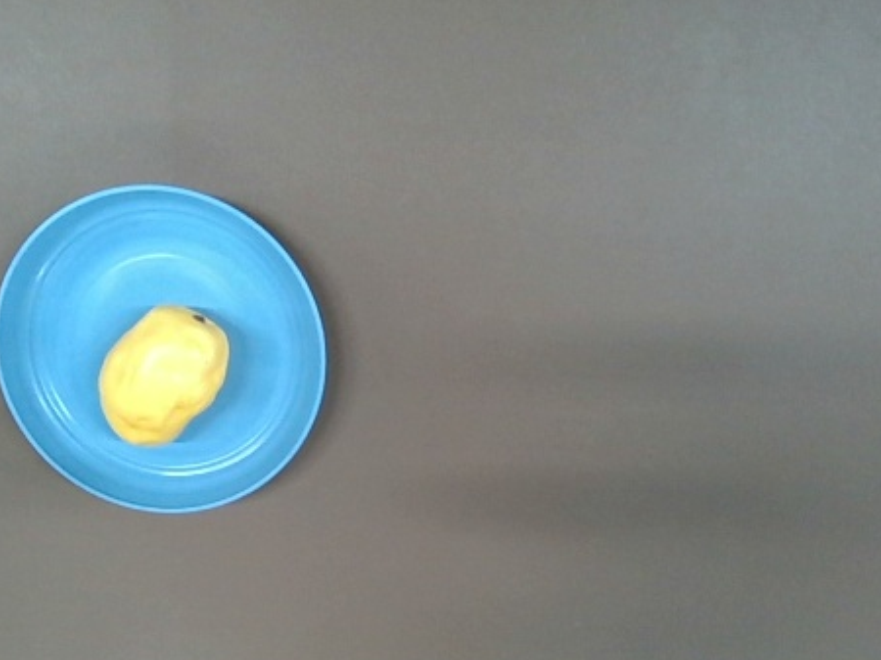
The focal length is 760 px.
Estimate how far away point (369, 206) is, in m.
0.446
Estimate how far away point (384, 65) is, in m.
0.423
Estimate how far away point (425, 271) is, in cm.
45.6
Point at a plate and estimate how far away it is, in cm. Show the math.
Pixel: (132, 249)
Endpoints: (160, 187), (160, 512)
Apparent size = 512 - 187 = 325 px
Physical size ~ 20.0 cm
Distance from the camera = focal length * physical size / apparent size = 760 * 20.0 / 325 = 46.8 cm
